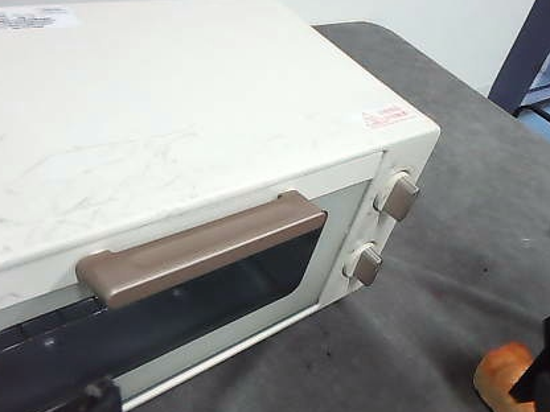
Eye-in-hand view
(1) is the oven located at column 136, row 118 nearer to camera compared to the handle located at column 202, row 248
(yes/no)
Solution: No
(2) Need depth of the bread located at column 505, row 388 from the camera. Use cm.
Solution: About 48.5 cm.
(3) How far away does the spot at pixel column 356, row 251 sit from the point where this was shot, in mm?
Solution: It's roughly 480 mm from the lens.
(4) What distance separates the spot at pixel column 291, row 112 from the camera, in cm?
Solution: I'd estimate 39.4 cm.
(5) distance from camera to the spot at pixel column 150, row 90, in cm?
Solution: Close to 37.3 cm.
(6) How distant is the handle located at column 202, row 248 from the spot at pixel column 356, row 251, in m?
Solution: About 0.210 m apart.
